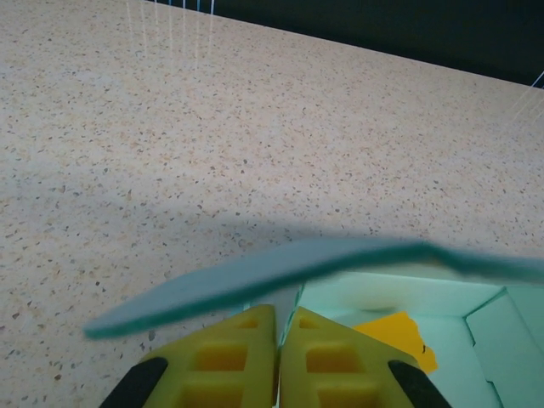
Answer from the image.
I'd like the distance from the camera to the surface at (x=235, y=362). Tell me briefly.
About 71 mm.
Give me the range from the camera to the surface at (x=138, y=367). Tell me briefly.
Approximately 61 mm.
Which is farther away in this picture, the surface at (x=209, y=18) or the surface at (x=282, y=256)? Tell me briefly.
The surface at (x=209, y=18) is further away.
What depth would a depth sensor at the camera report for the surface at (x=149, y=70)? Tell me briefly.
Depth: 312 mm.
In this photo, does the surface at (x=480, y=31) lie less than 300 mm from the point the shot was taken from?
No.
What is the distance between the camera and the surface at (x=33, y=246)? Tell me briefly.
Maybe 181 mm.
I'd like to know the distance between the surface at (x=282, y=256) and the surface at (x=480, y=31). Tell me briefly.
It's about 474 mm.
